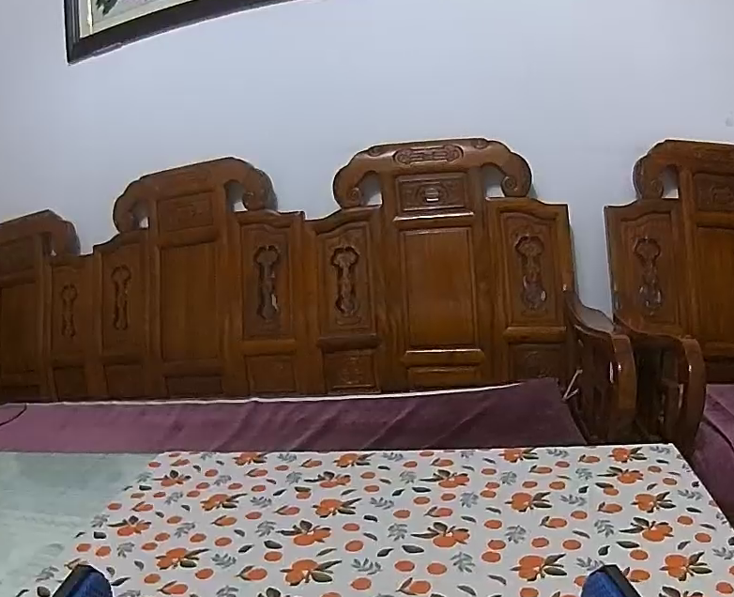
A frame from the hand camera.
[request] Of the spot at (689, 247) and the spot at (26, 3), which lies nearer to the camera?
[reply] spot at (689, 247)
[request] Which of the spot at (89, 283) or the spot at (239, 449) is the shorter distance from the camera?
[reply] spot at (239, 449)
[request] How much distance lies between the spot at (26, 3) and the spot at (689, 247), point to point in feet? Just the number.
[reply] 8
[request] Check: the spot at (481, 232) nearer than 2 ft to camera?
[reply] no
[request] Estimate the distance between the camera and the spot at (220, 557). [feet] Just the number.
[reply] 2
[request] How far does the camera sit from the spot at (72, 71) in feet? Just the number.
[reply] 6
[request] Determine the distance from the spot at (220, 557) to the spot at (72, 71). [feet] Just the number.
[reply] 6
